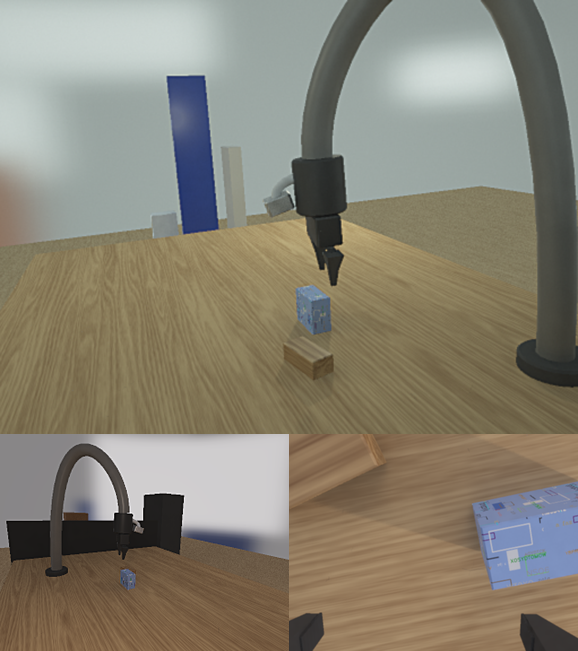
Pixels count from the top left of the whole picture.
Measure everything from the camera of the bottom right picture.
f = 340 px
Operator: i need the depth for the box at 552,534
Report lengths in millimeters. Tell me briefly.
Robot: Estimated at 149 mm.
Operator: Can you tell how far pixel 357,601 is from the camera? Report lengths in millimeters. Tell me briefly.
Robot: About 227 mm from the camera.
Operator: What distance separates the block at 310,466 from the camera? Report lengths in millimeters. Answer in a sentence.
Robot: I'd say 175 mm.
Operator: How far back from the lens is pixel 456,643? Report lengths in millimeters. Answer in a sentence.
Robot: I'd estimate 234 mm.
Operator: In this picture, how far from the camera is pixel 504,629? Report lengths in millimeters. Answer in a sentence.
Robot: The camera is 229 mm from pixel 504,629.
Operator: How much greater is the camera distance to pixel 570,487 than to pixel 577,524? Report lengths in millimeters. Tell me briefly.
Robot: Approximately 37 mm.
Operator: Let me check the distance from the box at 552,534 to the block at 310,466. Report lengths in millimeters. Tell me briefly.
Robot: Just about 123 mm.
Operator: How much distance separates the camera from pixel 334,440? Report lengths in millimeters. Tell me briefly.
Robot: Maybe 171 mm.
